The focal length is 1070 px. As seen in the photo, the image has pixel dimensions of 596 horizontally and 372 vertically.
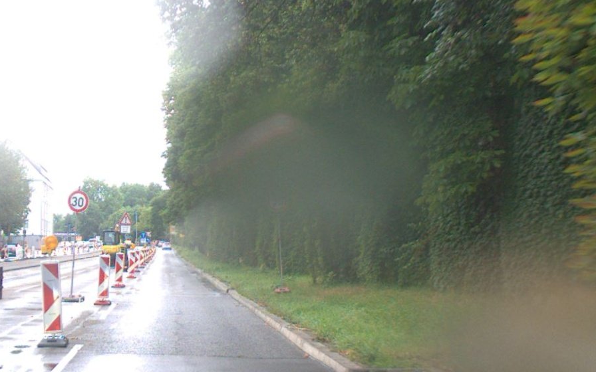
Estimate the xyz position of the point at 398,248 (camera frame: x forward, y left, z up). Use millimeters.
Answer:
(28727, -2628, -1579)

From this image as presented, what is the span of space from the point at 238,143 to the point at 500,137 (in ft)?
119

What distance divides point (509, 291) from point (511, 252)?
103 cm

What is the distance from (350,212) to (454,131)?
510 inches

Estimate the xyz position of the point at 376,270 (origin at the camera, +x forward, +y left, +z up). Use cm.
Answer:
(2889, -206, -214)

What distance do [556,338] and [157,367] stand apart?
16.6 ft

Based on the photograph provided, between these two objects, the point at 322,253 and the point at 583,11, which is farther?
the point at 322,253

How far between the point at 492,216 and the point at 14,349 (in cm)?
1175

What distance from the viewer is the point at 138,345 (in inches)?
647

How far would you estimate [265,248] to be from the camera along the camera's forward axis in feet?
172

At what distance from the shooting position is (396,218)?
28.7 metres

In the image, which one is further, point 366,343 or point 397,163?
point 397,163

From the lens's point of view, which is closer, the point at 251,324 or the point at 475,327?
the point at 475,327

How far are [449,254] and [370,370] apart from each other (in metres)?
11.9

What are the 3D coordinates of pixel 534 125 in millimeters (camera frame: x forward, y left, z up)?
(20103, -4270, 1033)

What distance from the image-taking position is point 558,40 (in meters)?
8.13

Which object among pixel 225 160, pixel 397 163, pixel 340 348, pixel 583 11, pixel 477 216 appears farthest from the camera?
pixel 225 160

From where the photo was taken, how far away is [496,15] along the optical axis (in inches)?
764

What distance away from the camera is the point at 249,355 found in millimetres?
15578

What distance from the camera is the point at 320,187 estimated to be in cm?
3376

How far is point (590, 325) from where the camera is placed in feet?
50.8

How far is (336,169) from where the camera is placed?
33716 mm

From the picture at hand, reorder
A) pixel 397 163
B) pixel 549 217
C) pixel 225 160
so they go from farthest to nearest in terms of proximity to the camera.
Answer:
1. pixel 225 160
2. pixel 397 163
3. pixel 549 217
